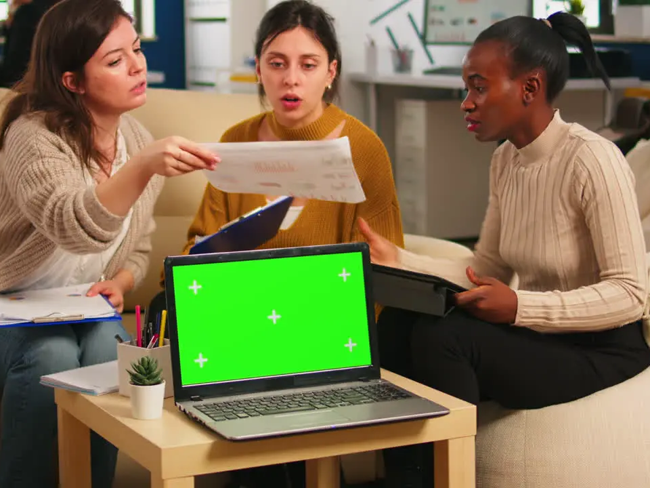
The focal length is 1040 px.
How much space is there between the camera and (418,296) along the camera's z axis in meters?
1.71

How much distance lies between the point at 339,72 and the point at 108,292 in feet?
2.22

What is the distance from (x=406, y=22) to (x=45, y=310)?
4401 mm

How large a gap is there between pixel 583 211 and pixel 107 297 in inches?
36.3

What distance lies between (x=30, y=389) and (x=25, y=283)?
0.27 m

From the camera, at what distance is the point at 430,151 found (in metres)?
5.28

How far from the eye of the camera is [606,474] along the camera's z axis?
1.72 meters

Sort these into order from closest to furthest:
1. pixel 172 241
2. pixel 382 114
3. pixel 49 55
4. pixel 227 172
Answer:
pixel 227 172 → pixel 49 55 → pixel 172 241 → pixel 382 114

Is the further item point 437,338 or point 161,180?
point 161,180

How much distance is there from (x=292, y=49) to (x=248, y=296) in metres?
0.72

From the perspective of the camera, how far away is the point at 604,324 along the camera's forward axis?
5.69ft

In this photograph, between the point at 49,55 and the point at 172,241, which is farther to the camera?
the point at 172,241

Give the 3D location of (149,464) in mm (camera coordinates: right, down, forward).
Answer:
(-226, 285, 1336)

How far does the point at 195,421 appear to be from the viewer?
1.41 m

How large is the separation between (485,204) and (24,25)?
2.75m

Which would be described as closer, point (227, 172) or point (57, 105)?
point (227, 172)

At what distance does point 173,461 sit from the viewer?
130 cm

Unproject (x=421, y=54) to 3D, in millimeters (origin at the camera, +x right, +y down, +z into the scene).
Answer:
(560, -1100, 6064)

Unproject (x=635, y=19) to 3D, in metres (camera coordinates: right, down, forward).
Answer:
(1.41, -1.02, 4.77)

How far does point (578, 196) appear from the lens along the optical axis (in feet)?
5.79

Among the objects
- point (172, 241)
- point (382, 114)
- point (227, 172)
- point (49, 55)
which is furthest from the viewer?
point (382, 114)

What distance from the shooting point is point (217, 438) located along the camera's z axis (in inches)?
52.5

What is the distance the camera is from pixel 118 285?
2121mm
